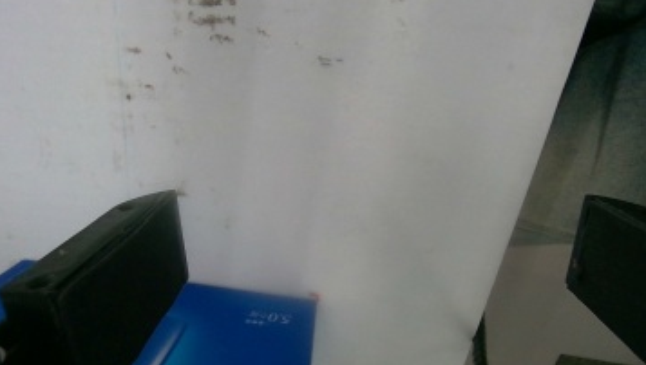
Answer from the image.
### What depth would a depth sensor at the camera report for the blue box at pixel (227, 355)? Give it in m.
approx. 0.265 metres

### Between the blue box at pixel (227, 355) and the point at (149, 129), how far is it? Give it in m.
approx. 0.166 metres

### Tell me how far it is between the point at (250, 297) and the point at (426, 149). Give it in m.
approx. 0.181 metres

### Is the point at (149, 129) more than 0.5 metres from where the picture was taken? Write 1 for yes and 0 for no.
0

